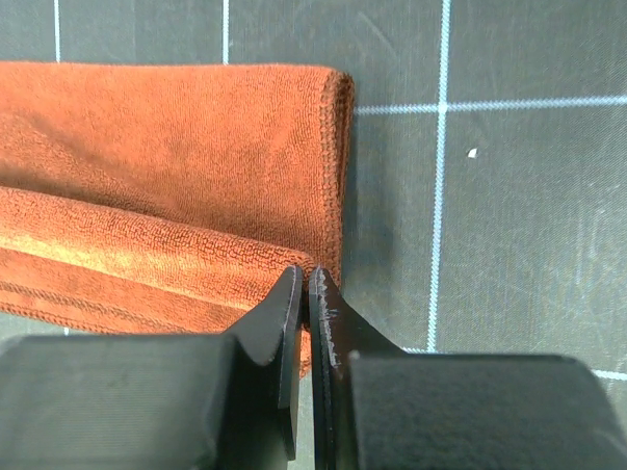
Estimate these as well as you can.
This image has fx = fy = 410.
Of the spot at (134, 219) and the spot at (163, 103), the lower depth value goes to the spot at (134, 219).
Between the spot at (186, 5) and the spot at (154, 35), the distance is 0.024m.
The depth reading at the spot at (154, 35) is 0.213m.
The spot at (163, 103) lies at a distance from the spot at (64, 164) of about 0.064m.
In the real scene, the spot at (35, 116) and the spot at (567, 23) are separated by 0.259m, point to point.
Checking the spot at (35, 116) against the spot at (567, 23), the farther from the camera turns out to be the spot at (35, 116).
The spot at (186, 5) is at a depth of 0.206m.
